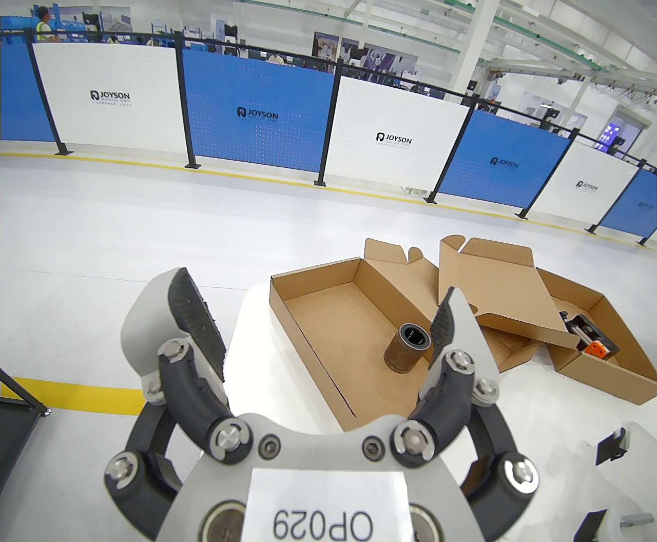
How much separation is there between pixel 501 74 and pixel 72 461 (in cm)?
1301.5

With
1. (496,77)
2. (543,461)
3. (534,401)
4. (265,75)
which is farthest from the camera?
(496,77)

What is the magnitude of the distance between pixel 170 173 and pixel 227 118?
0.757 m

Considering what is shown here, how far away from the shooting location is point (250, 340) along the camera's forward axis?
15.54 inches

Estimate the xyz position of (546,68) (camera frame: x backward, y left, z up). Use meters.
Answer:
(-6.528, -6.865, 6.222)

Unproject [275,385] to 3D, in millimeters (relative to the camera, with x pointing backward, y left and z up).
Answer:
(-348, 61, -158)

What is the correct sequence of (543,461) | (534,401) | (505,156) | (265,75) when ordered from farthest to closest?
1. (505,156)
2. (265,75)
3. (534,401)
4. (543,461)

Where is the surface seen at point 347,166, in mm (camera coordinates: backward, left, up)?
(-2692, -323, 1191)

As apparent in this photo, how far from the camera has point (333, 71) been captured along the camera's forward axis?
2182mm

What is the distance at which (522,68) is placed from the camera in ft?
23.391

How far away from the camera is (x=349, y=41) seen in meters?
7.129

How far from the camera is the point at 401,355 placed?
0.376 meters

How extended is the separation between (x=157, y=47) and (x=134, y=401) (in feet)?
8.778

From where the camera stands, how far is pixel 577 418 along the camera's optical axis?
38.7 cm

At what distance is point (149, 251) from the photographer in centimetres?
147.1

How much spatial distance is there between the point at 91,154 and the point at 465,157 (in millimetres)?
3920

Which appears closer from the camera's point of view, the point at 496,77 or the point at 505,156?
the point at 505,156

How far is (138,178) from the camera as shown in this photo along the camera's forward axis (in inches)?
82.76

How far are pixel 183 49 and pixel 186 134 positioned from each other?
27.02 inches

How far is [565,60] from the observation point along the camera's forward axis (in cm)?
589.7

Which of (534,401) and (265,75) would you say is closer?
(534,401)

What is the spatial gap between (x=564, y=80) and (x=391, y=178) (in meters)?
8.848

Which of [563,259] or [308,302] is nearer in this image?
[308,302]
